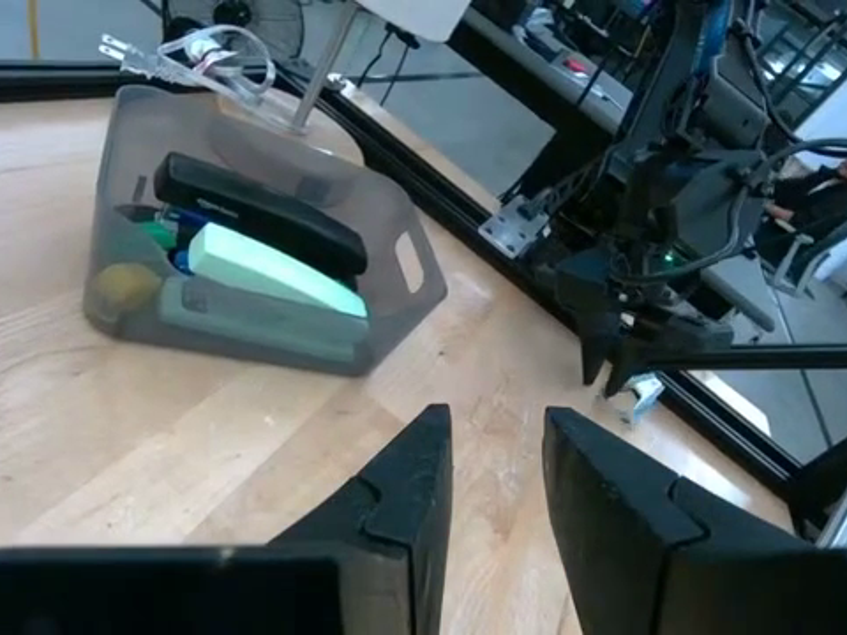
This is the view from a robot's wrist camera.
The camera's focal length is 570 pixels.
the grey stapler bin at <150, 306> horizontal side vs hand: left
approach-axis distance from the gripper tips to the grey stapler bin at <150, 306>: 19 centimeters
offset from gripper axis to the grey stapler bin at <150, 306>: 16 centimeters to the left, 4 centimeters down
